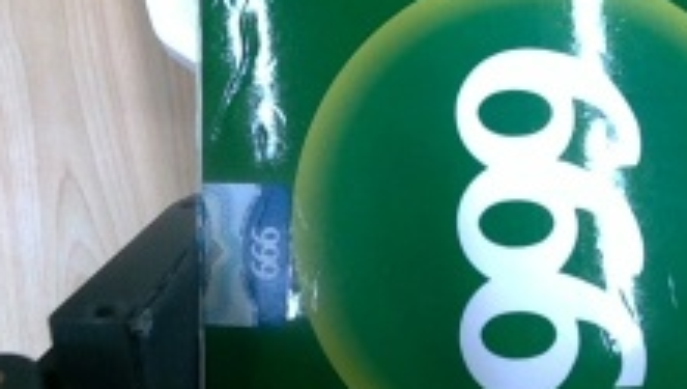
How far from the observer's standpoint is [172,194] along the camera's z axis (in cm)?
31.9

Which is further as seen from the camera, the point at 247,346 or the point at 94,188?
the point at 94,188

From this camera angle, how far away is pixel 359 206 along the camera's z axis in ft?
0.25

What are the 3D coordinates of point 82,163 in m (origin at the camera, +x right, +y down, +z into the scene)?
(-0.112, -0.014, 0.321)

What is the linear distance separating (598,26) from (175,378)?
0.197ft

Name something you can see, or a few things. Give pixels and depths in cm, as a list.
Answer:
- green box [523,197]: 7.4 cm

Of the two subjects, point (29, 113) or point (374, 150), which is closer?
point (374, 150)

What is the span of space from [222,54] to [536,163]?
1.48 inches

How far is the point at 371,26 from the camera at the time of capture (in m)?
0.08

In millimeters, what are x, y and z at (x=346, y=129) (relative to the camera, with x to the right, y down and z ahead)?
(1, -7, 77)

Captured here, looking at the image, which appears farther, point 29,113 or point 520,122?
point 29,113

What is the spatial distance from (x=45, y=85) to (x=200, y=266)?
275 mm

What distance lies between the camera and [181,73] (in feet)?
1.06

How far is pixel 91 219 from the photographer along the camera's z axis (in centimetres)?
31.9

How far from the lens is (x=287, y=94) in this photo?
78 mm

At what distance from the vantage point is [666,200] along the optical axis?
0.236 feet

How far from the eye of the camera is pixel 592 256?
7.3 centimetres

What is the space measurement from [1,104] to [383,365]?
29.6 cm
